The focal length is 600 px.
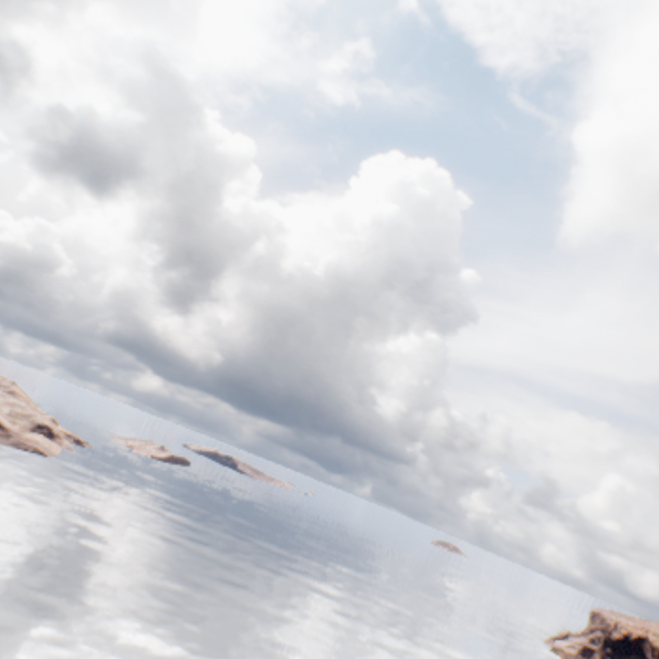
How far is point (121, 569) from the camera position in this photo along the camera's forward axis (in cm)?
7541

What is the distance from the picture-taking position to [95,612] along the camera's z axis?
195 ft

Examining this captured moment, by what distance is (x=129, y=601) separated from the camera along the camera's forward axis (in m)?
65.9

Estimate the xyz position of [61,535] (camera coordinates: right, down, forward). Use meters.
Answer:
(-34.41, 26.23, 79.25)

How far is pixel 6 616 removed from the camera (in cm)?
5150

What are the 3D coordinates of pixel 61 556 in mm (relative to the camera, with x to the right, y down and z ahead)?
(-30937, 25969, 71405)

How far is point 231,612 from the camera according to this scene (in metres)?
75.5

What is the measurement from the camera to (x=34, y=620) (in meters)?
52.8

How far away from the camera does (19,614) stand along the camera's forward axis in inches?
2077

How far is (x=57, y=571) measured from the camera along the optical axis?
66314mm

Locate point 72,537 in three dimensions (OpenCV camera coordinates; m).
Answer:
(-33.41, 26.83, 80.35)

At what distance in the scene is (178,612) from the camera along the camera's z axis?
6832 centimetres
